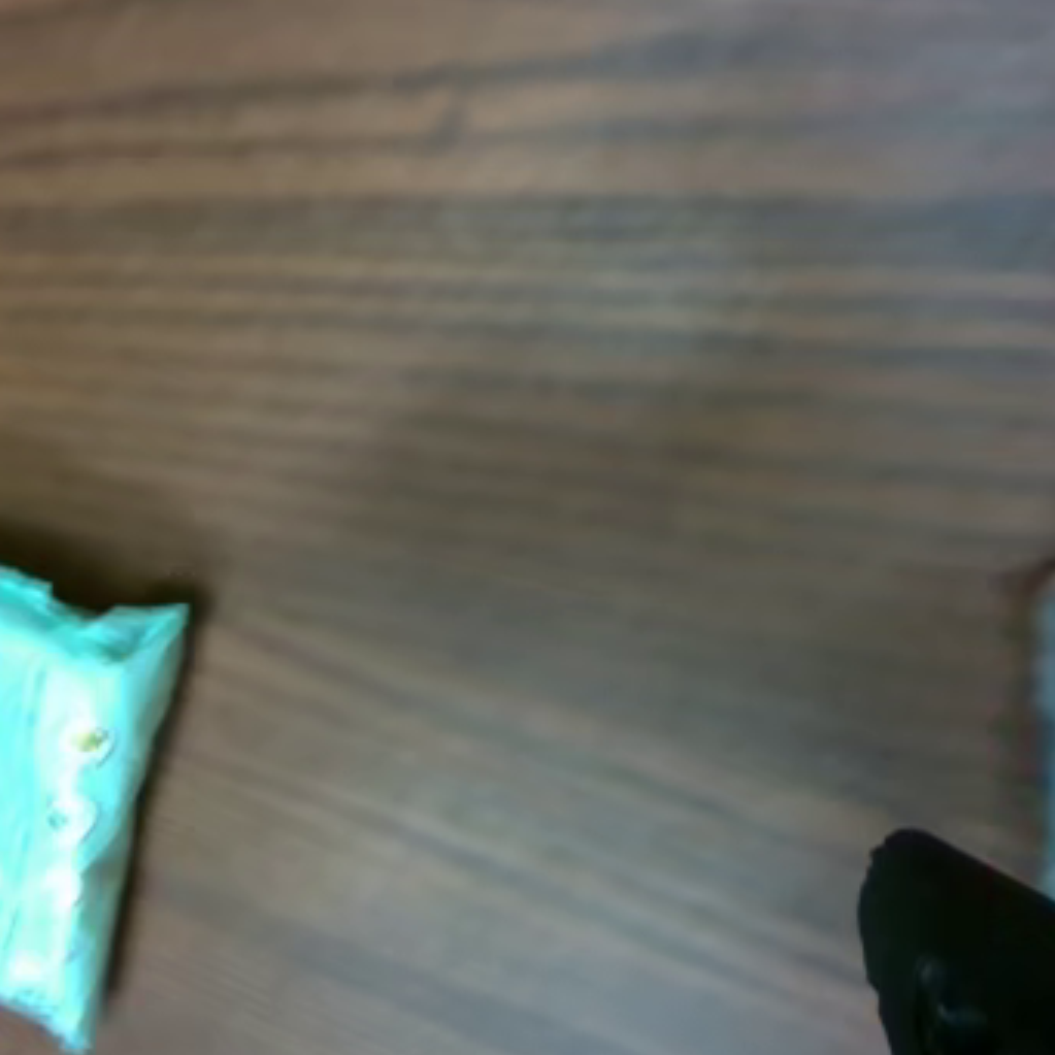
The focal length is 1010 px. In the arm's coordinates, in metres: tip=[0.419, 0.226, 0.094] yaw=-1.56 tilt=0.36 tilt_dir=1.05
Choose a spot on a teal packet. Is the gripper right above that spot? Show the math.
Teal packet: pixel (4, 688)
Going straight down, the gripper lands at: (552, 578)
Gap right in the image ≈ -0.104 m
Gap up in the image ≈ -0.028 m
Image right, in the arm's axes = (cos(yaw), sin(yaw)) = (cos(-1.56), sin(-1.56)) = (0.011, -1.000)
Image up, in the arm's axes = (-sin(yaw), cos(yaw)) = (1.000, 0.011)
Move = gap right × image right + gap up × image up = -0.104 × (0.011, -1.000) + (-0.028) × (1.000, 0.011) = (-0.029, 0.104) m
New position = tip + move = (0.419, 0.226) + (-0.029, 0.104) = (0.390, 0.330) m
Length of the move = √((-0.029)² + 0.104²) = 0.108 m
Lined up (within 0.02 m)? 0.108 ≥ 0.02, so no
